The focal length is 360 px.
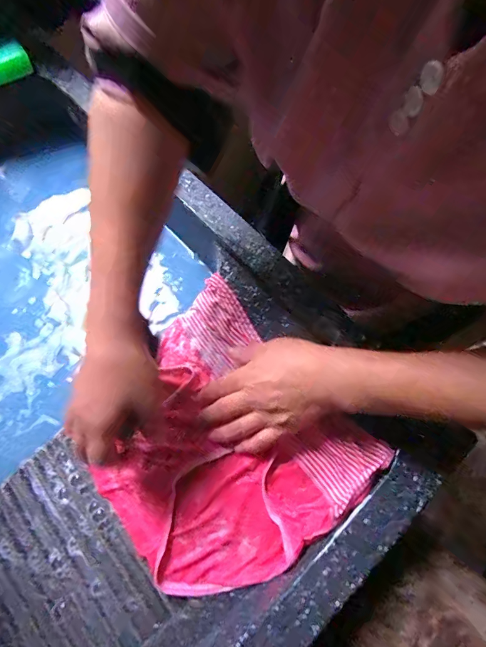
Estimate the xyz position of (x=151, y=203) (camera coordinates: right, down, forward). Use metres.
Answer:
(-0.072, -0.094, 0.278)

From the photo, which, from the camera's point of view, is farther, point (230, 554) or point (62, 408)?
point (62, 408)

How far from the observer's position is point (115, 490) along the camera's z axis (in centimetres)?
37.1

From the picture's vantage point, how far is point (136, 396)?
0.902 ft

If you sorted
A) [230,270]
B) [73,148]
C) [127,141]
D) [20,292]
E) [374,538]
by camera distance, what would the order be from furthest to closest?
[73,148], [20,292], [230,270], [374,538], [127,141]

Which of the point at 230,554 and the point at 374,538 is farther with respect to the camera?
the point at 230,554

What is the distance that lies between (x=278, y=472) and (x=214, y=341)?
15.0 centimetres

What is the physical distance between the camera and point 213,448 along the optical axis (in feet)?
1.193

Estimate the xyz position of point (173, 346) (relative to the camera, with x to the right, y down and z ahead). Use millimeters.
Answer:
(-78, 26, 400)

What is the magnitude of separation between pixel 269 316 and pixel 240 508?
199mm

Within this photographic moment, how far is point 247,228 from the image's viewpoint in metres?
0.415

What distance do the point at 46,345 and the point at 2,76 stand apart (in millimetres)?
404

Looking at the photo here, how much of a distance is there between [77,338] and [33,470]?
0.160 metres

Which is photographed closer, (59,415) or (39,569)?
(39,569)

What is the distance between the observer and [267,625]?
28.2 cm

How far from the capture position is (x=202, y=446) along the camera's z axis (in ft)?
1.196

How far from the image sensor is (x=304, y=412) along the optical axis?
1.019 ft

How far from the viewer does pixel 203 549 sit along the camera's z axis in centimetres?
34.7

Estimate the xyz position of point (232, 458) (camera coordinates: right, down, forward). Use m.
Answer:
(-0.011, 0.138, 0.362)

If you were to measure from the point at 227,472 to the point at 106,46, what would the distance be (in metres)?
0.364

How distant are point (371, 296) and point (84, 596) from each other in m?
0.416

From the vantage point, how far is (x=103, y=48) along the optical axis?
23.6cm

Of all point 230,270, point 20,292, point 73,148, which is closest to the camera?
point 230,270
